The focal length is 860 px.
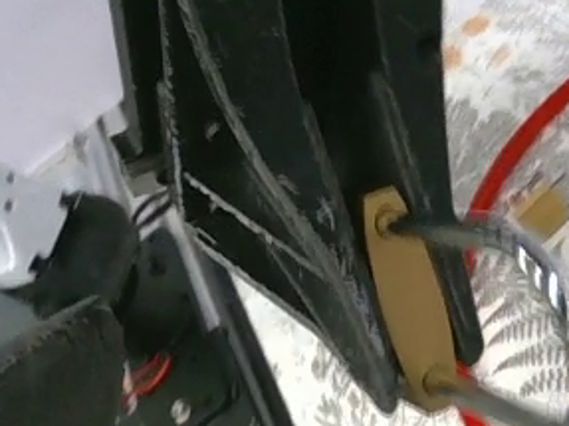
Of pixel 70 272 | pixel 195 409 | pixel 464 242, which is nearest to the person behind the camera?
pixel 464 242

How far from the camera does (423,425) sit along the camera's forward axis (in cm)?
51.3

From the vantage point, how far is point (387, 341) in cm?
20.4

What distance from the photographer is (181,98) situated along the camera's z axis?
203 millimetres

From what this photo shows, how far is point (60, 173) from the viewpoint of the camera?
0.891 m

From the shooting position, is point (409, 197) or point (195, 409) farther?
point (195, 409)

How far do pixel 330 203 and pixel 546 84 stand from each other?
0.451 m

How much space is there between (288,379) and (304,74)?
16.27 inches

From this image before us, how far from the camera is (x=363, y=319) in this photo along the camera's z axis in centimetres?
20.1

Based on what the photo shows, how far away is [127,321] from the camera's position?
2.081ft

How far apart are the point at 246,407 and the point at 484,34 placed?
0.335 metres

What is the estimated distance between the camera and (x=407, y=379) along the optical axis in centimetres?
20.6

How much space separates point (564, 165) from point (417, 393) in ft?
1.265

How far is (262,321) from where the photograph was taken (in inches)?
24.90

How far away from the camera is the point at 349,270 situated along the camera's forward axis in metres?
0.198

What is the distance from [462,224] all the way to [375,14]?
0.051 meters

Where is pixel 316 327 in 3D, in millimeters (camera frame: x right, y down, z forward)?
(9, 29, 220)

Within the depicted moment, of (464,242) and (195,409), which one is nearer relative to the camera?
(464,242)

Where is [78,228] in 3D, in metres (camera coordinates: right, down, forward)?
(-0.134, 0.010, 0.582)

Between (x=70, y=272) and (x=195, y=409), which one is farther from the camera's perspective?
(x=195, y=409)

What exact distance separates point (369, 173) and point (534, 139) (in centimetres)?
40.2

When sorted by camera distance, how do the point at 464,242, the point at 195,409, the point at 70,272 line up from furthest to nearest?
the point at 195,409 > the point at 70,272 > the point at 464,242

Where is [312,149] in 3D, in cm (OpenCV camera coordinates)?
(0.7, -1.4, 19.3)
